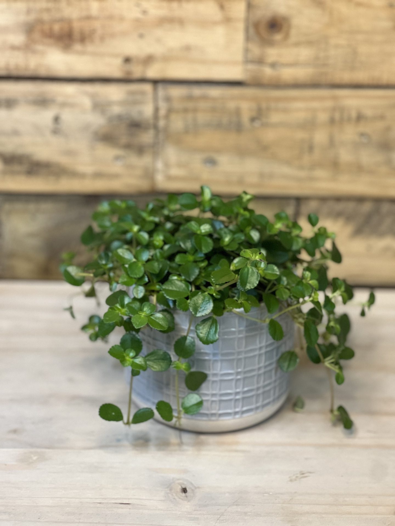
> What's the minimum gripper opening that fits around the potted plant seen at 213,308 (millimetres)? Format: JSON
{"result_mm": 245}
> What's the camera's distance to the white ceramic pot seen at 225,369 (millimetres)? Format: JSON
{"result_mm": 647}
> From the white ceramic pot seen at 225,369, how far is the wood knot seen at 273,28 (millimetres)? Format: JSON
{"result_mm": 421}
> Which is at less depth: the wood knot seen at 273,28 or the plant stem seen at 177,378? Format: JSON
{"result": "plant stem"}
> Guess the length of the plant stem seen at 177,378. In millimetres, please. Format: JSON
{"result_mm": 90}
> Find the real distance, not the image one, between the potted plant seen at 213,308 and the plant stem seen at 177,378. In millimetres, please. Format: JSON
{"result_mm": 67}
